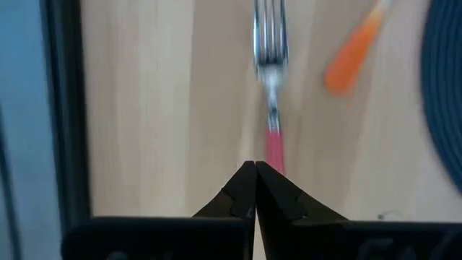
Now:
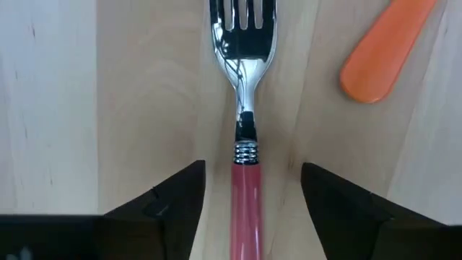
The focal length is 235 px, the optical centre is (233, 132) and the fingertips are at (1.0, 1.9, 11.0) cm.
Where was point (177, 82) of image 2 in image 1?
[233, 85]
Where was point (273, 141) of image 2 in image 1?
[288, 118]
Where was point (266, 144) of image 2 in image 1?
[284, 120]
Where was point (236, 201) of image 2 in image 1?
[269, 148]
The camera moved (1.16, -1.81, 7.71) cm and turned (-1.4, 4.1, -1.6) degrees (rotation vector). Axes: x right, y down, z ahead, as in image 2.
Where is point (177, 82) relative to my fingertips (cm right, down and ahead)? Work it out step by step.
Same point in image 1: (233, 85)
Lens distortion: small
Without the rotation = (233, 85) rotated by (1.4, -4.1, 1.6) degrees = (218, 79)
Parallax in x = 218 - 177 = 41 px
Pixels from centre = 218 - 233 = -15 px
Depth = (focal length × move right - pixels from centre × move ahead) / parallax = (235 × 1.16 - (-15) × 7.71) / 41 = (272.6 - (-115.65)) / 41 = 388.25 / 41 = 9.5 cm
Right of the camera = (x - centre x) × depth / focal length = (177 - 233) × 9.5 / 235 = -2.3 cm
Down from the camera = (y - centre y) × depth / focal length = (82 - 132) × 9.5 / 235 = -2.0 cm
Offset = (right, down, depth) - fingertips = (-2.3, -2.0, 9.5) - (1.0, 1.9, 11.0) = (-3.3, -3.9, -1.5) cm
Would the fingertips close on that exact spot? no
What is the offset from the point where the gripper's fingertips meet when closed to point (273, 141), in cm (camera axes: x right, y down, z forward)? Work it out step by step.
Same point in image 1: (288, 118)
Lens distortion: small
Without the rotation = (288, 118) rotated by (1.4, -4.1, 1.6) degrees = (271, 114)
Parallax in y = 114 - 141 = -27 px
Pixels from centre = 114 - 132 = -18 px
Depth = (focal length × move down - pixels from centre × move ahead) / parallax = (235 × (-1.81) - (-18) × 7.71) / (-27) = (-425.35 - (-138.78)) / (-27) = -286.57 / (-27) = 10.6 cm
Right of the camera = (x - centre x) × depth / focal length = (273 - 233) × 10.6 / 235 = 1.8 cm
Down from the camera = (y - centre y) × depth / focal length = (141 - 132) × 10.6 / 235 = 0.4 cm
Offset = (right, down, depth) - fingertips = (1.8, 0.4, 10.6) - (1.0, 1.9, 11.0) = (0.8, -1.5, -0.4) cm
Would the fingertips close on that exact spot? maybe
